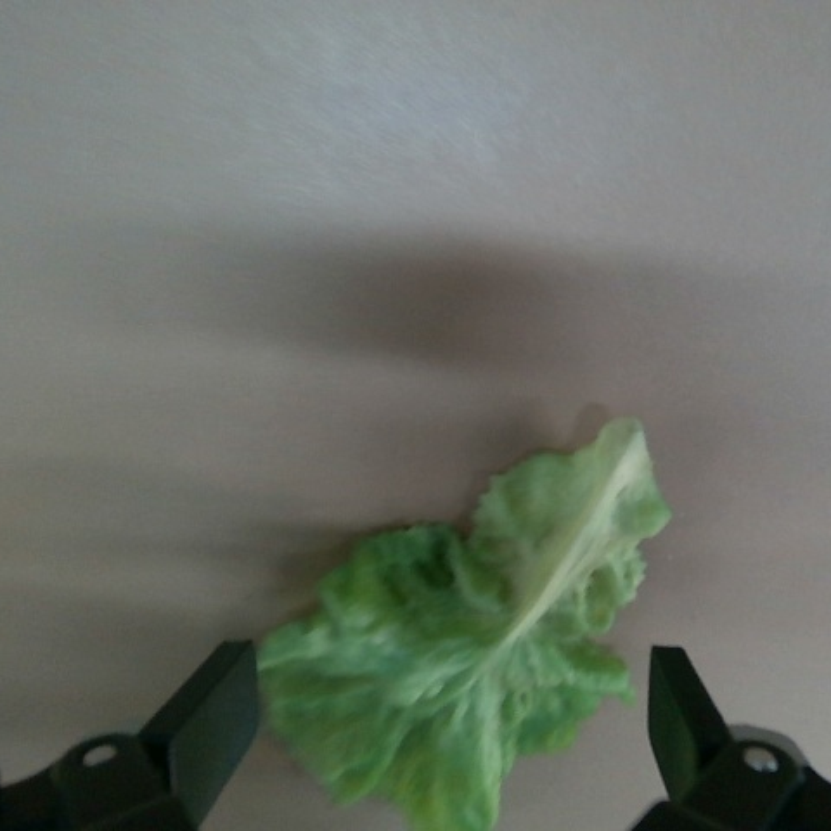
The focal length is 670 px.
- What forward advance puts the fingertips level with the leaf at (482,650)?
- I'd say 5.8 cm.
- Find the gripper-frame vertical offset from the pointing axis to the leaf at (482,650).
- Shift 2.5 cm down.
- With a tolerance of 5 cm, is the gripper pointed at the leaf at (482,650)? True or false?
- True
